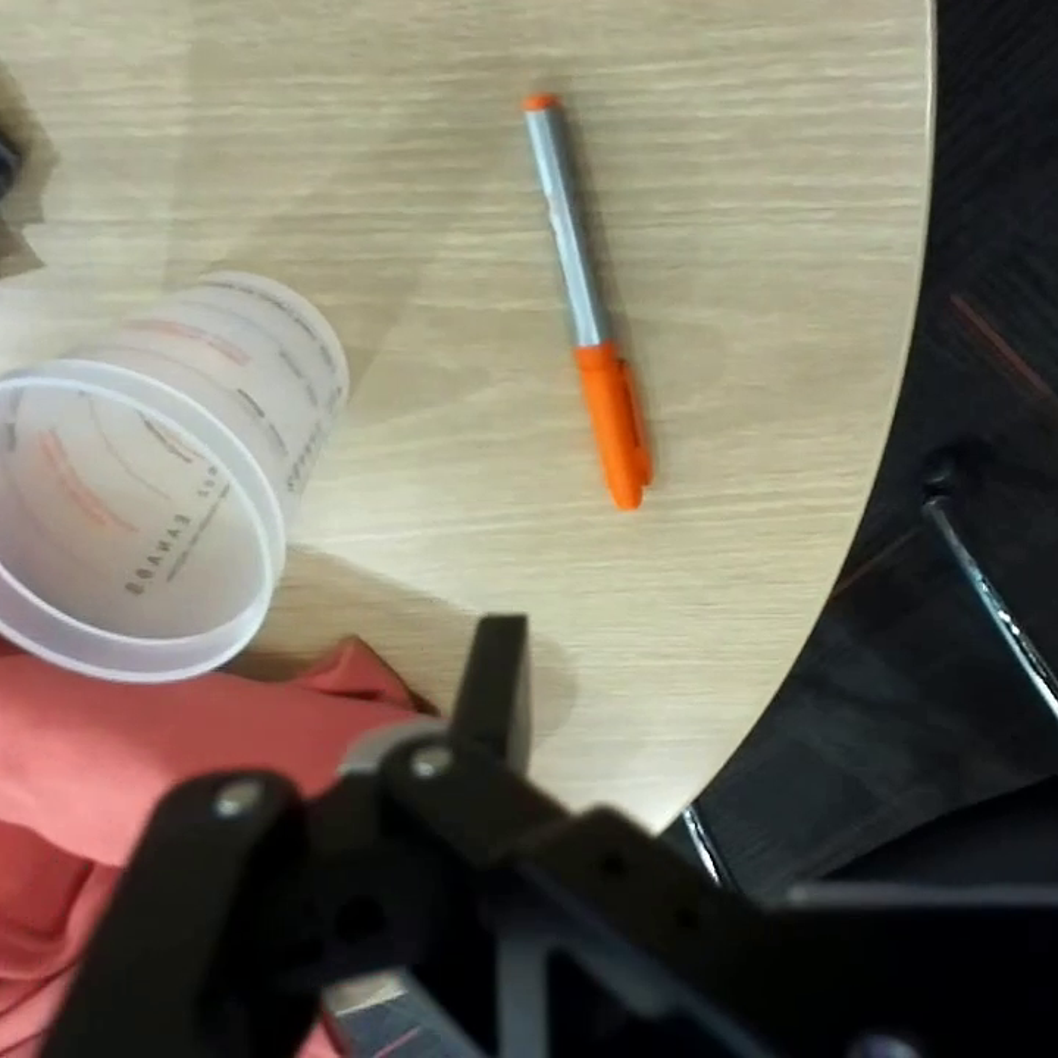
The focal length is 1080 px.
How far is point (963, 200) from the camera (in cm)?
101.8
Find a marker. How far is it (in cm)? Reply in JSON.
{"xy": [601, 369], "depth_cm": 35.1}
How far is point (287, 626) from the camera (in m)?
0.434
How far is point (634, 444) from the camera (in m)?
0.369
